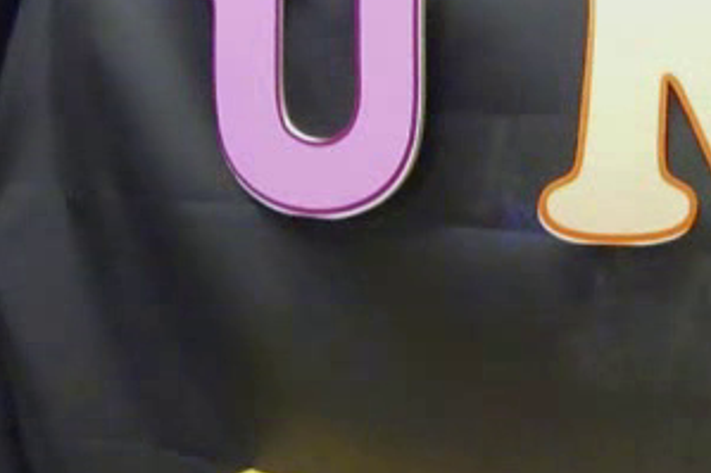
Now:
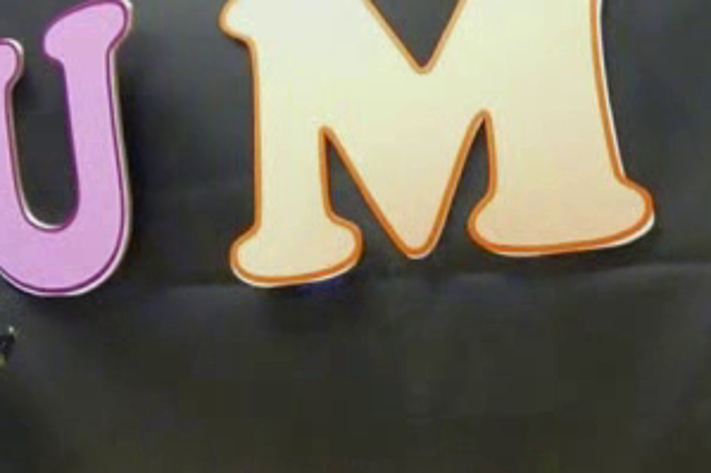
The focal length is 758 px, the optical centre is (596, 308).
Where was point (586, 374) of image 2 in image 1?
out of view
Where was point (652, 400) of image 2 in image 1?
out of view
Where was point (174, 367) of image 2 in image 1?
[432, 313]
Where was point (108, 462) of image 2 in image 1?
[321, 402]
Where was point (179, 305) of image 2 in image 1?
[454, 247]
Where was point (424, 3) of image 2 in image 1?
out of view
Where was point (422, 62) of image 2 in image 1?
out of view
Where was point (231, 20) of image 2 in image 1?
out of view
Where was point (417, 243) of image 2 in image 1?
out of view
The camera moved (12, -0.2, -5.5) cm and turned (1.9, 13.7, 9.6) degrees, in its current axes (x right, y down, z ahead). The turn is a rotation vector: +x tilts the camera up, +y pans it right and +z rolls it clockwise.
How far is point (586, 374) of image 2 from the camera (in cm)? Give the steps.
Match in image 1: out of view, so can't triangulate
Depth ≈ 61.5 cm
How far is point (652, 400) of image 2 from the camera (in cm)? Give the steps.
Match in image 1: out of view, so can't triangulate
Depth ≈ 61.9 cm
